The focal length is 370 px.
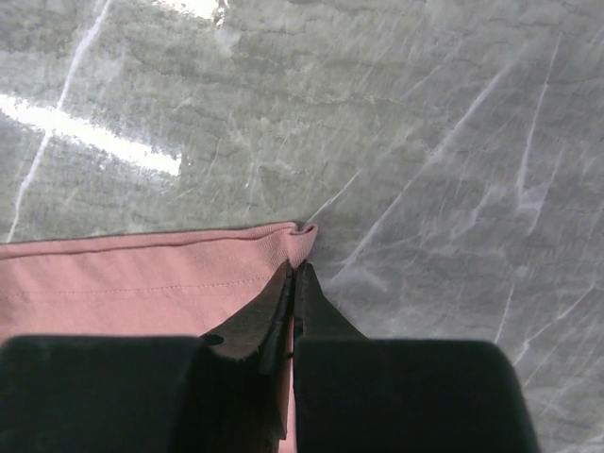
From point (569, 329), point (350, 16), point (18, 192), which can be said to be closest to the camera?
point (350, 16)

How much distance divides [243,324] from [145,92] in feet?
0.280

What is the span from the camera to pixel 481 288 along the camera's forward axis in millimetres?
155

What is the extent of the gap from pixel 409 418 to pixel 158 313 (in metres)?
0.156

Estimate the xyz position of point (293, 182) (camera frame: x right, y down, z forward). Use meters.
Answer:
(-0.006, -0.015, 0.135)

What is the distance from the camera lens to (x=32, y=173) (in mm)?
136

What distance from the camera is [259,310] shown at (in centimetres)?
9.5

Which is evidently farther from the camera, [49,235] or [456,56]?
[49,235]

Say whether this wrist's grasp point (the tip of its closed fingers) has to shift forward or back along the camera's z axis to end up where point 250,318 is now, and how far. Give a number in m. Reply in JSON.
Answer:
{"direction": "back", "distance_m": 0.060}

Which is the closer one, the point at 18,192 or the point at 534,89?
the point at 534,89

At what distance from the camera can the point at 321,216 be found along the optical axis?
0.141 meters

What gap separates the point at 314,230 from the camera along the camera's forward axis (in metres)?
0.143

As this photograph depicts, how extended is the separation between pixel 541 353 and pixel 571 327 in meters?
0.018

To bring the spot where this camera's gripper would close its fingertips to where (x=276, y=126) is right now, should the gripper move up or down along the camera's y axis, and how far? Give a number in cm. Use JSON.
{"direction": "up", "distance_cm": 5.2}

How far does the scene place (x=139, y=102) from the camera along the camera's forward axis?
124 millimetres

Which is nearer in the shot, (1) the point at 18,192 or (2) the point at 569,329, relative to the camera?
(1) the point at 18,192

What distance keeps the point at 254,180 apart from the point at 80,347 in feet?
0.345

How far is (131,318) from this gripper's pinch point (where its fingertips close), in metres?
0.080

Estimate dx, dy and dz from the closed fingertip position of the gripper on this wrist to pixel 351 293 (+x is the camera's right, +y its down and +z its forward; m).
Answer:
(0.023, 0.011, 0.008)

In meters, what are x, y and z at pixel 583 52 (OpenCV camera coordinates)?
(0.085, -0.053, 0.113)

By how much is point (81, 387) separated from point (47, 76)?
127 millimetres

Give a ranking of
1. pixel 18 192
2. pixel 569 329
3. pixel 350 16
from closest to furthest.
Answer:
1. pixel 350 16
2. pixel 18 192
3. pixel 569 329

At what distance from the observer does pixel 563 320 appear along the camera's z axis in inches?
6.35

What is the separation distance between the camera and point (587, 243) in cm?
14.4

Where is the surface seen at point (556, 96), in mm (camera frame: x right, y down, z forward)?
(80, -42, 120)

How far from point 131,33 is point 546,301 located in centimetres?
18.6

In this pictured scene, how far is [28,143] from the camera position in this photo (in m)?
0.131
